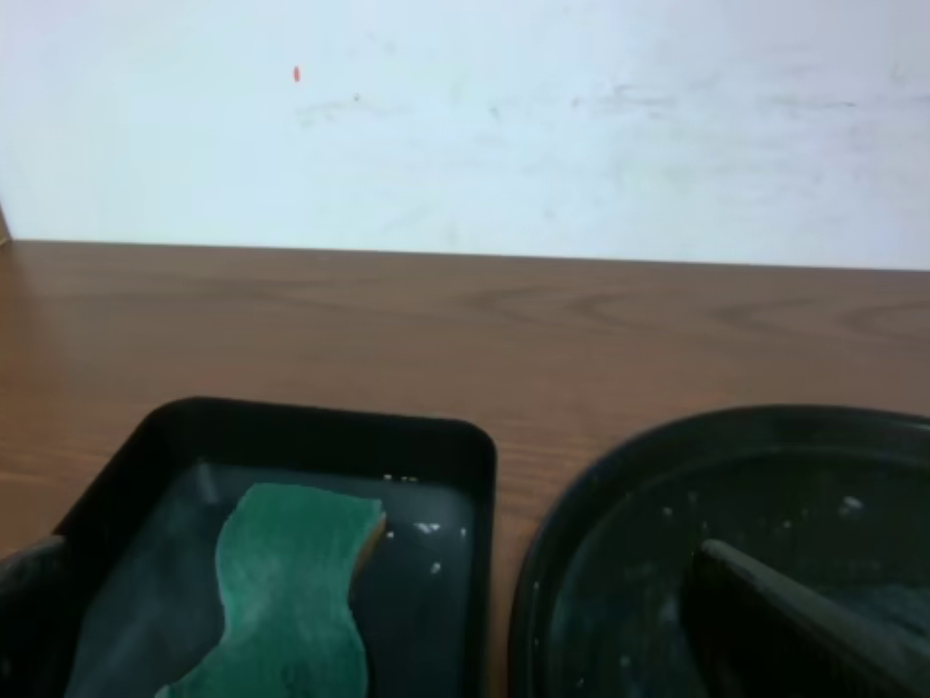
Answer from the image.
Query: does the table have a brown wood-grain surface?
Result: yes, brown wood grain
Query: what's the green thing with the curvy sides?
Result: looks like a sponge
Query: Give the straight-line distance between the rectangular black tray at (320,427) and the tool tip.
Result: 24.7 centimetres
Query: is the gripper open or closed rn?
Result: It's open, with the fingers well apart.
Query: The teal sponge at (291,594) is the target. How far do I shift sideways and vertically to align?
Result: left by 3.6 centimetres and down by 12.6 centimetres
